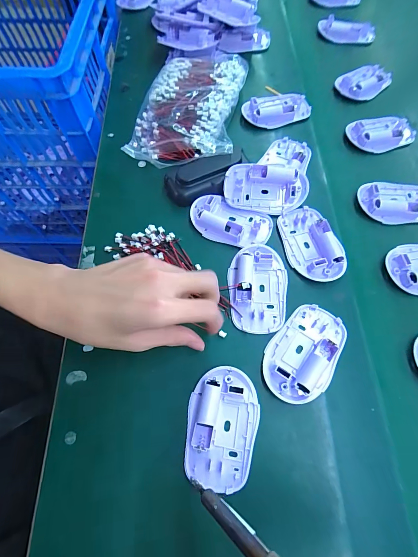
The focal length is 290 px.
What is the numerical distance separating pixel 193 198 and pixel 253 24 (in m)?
0.318

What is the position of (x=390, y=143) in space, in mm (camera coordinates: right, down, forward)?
(241, -180, 383)

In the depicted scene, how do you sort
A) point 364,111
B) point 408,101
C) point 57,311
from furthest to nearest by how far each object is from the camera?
point 408,101
point 364,111
point 57,311

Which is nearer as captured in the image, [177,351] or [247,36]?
[177,351]

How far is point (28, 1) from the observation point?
24.25 inches

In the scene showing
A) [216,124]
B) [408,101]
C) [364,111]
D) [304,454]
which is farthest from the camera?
[408,101]

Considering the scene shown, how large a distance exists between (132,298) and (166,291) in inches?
1.04

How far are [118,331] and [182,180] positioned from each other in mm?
202

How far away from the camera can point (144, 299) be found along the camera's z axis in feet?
0.709

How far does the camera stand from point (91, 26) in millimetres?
437

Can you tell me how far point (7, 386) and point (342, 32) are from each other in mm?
707

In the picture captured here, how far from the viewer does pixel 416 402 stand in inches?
10.56

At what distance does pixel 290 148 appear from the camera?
1.251ft

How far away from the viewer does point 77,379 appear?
0.281 metres

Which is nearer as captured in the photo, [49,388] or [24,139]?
[49,388]

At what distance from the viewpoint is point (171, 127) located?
36.2 cm

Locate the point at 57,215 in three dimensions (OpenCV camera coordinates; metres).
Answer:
(-0.342, -0.142, 0.650)

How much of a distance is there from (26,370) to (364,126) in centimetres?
53.0

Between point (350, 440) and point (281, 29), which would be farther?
point (281, 29)

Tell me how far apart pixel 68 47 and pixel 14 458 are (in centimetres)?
49.8

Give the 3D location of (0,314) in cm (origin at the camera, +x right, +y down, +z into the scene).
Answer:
(-27.3, 4.7, 37.7)

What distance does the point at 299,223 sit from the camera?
335 millimetres

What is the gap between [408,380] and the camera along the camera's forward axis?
0.275 meters
